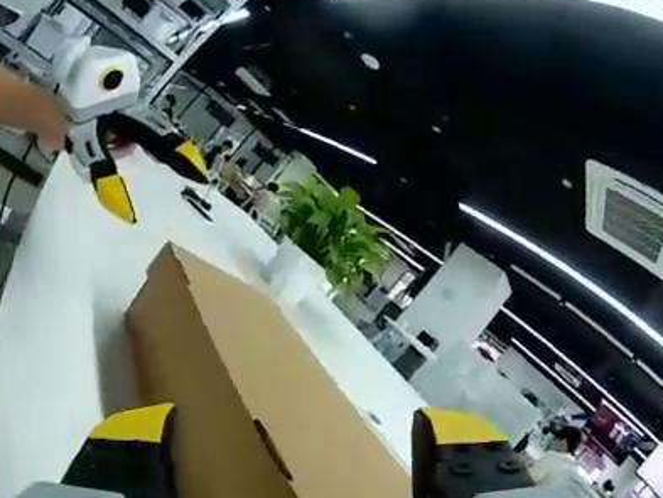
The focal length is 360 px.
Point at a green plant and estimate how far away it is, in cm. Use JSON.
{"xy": [321, 218], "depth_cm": 86.9}
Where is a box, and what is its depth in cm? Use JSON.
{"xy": [292, 488], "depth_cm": 14.4}
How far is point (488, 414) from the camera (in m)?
0.959
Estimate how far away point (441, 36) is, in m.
2.221
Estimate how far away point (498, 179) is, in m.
3.251
